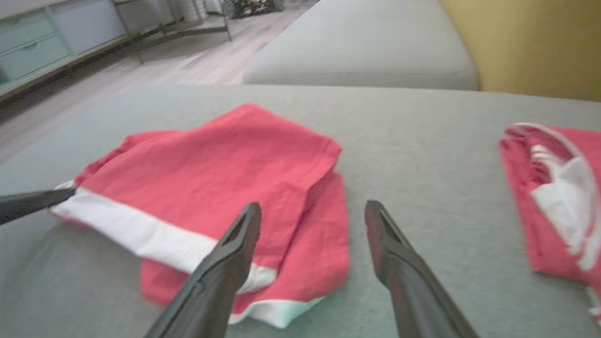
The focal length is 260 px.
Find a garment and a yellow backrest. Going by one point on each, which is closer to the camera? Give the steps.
Garment: pixel (209, 168), depth ≈ 21.9 cm
Yellow backrest: pixel (550, 31), depth ≈ 39.5 cm
Depths: 21.9 < 39.5
Closer: garment
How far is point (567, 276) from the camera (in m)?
0.16
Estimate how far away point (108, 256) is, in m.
0.23
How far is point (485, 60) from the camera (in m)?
0.55
